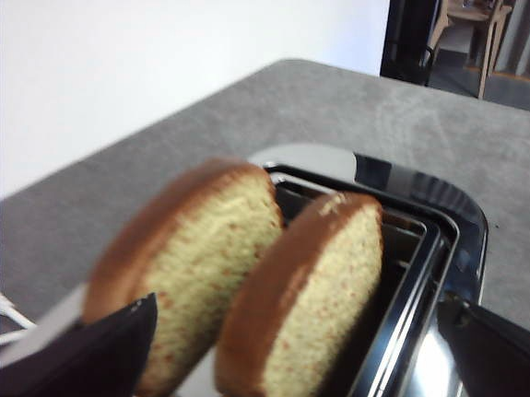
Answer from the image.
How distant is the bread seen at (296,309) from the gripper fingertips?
0.2 cm.
